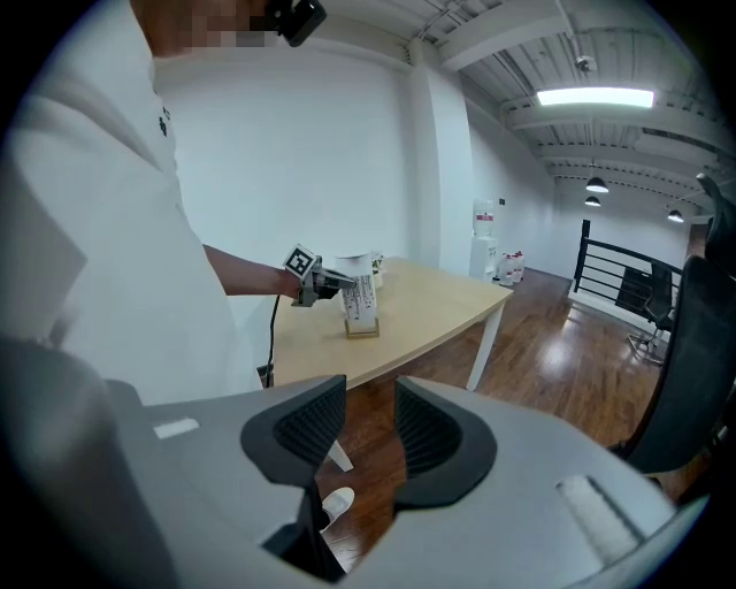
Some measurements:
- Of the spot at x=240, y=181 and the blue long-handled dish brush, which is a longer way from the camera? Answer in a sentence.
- I don't see any blue long-handled dish brush in this image.
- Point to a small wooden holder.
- x=363, y=329
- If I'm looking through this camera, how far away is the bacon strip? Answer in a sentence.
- I can't tell, because I don't see any bacon strip.
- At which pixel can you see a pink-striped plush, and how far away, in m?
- I don't see a pink-striped plush.
